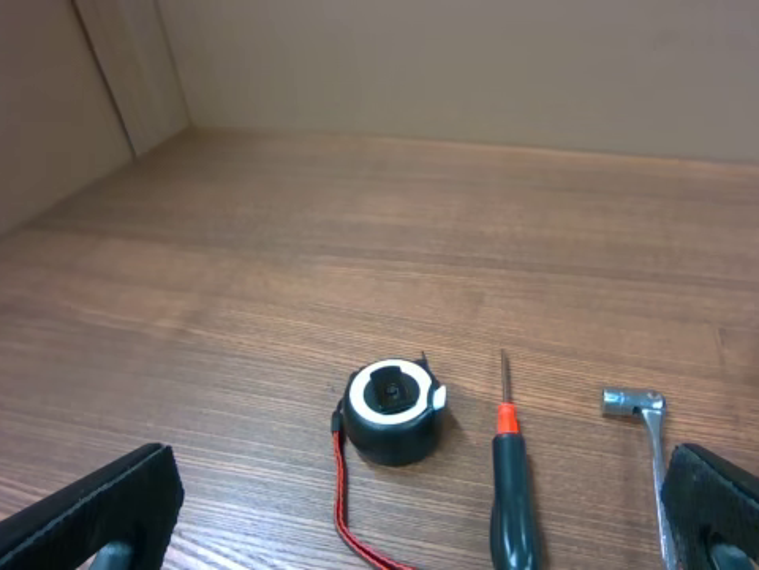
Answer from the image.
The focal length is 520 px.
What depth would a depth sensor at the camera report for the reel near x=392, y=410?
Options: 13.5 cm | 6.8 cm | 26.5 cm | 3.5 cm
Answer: 26.5 cm
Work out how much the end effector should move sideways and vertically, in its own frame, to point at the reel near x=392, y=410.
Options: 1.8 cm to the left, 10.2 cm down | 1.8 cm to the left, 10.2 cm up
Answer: 1.8 cm to the left, 10.2 cm down
